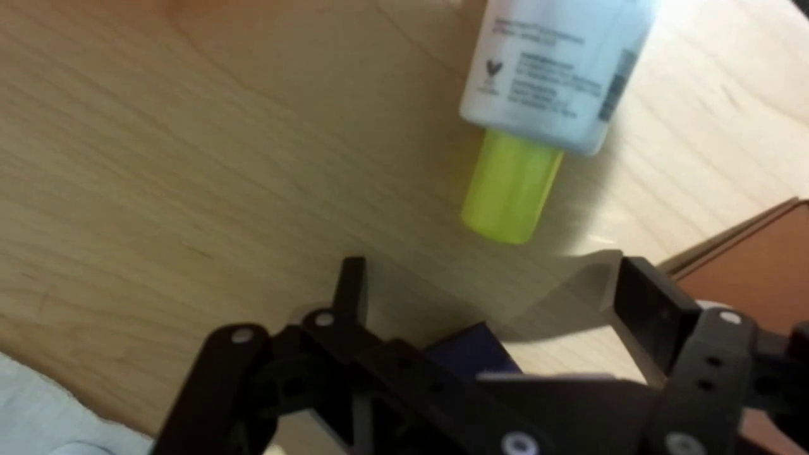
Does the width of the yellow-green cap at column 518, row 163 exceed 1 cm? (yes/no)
Yes.
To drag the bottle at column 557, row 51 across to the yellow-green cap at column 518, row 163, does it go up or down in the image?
down
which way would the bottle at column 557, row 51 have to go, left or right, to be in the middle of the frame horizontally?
left
